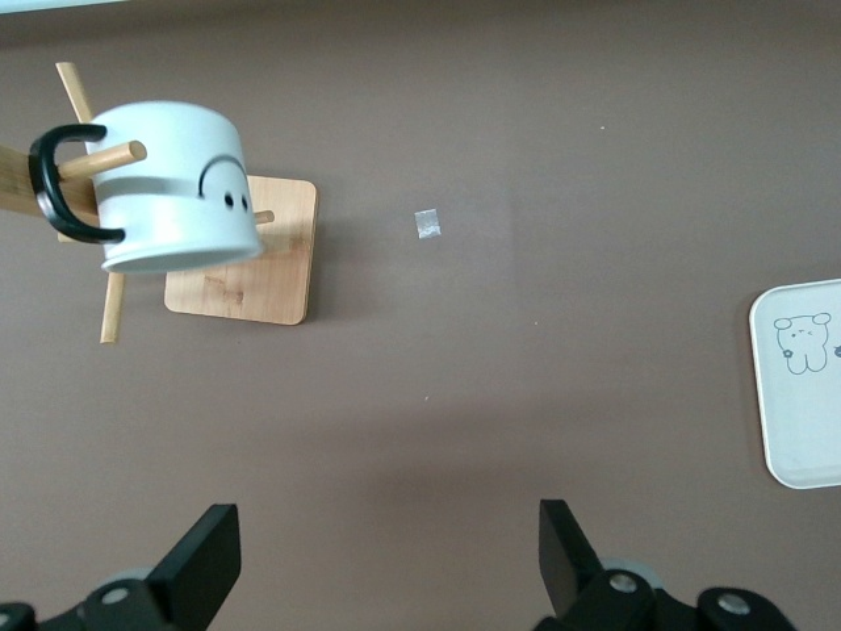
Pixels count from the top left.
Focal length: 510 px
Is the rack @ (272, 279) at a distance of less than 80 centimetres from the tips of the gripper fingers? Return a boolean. true
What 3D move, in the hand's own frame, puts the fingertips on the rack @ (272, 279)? 15.9 centimetres to the left; 7.3 centimetres up; 40.9 centimetres forward
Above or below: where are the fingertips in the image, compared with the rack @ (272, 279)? below
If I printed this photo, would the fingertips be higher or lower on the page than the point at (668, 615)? higher
